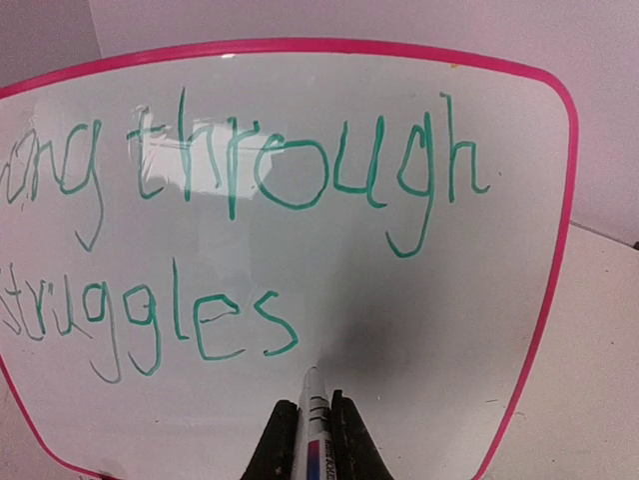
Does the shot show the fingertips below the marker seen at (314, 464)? No
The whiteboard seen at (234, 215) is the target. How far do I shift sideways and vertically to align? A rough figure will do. Left 3 centimetres, up 3 centimetres
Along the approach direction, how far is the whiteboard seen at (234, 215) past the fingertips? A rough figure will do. 7 centimetres
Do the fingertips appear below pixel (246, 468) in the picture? No
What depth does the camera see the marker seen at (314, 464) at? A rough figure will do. 6 centimetres
